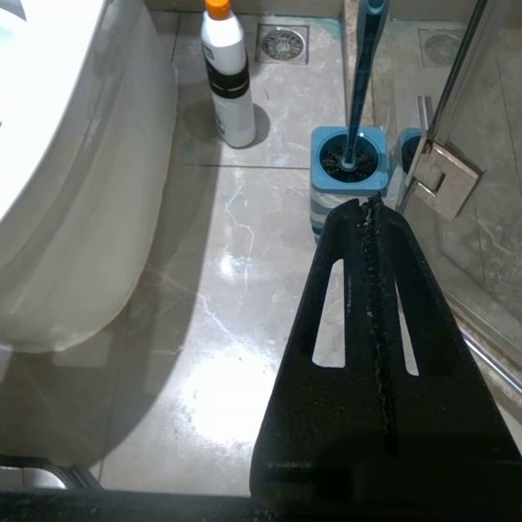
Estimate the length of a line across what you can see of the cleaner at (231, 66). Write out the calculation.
Physical span ≈ 5.5 cm
Edges: (207, 70), (246, 65)
Span in the image = √((246 - 207)² + (70 - 65)²) = 39 px
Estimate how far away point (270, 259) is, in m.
0.761
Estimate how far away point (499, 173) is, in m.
0.438
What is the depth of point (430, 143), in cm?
46.7
